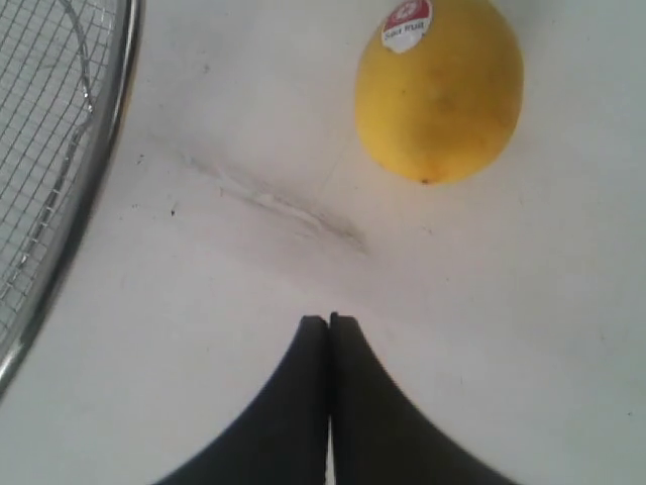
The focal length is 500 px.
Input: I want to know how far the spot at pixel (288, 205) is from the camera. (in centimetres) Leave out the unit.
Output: 20
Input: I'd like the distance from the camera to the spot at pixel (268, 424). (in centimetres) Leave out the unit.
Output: 7
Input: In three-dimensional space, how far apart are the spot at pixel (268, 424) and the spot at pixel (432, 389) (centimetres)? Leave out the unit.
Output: 13
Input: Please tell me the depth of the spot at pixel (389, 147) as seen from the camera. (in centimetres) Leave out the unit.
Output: 16
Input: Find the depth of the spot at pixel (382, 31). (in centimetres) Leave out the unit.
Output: 16
